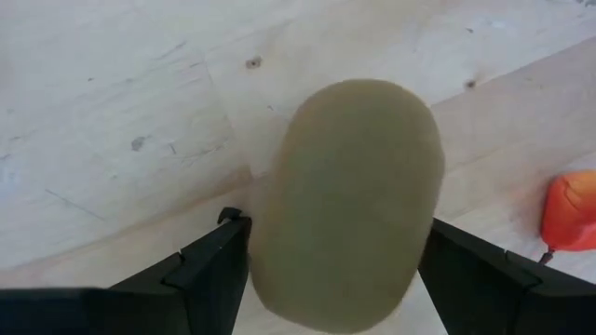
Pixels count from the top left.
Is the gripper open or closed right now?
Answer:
The gripper's fingers are apart, with an oval object between them.
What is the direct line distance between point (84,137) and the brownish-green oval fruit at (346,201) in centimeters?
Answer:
8.3 centimeters.
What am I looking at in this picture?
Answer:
It shows a brownish-green oval object between two black gripper fingers, above a pale wooden surface with something red off to the right.
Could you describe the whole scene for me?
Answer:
A smooth, brownish-green oval object sits between the black fingers of a gripper. Behind it is a light wooden surface with visible seams, small knots and a few scratches. At the right edge there is a shiny red object, only partly in view.
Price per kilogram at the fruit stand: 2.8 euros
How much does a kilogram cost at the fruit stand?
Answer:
It costs 2.8 euros per kilogram.
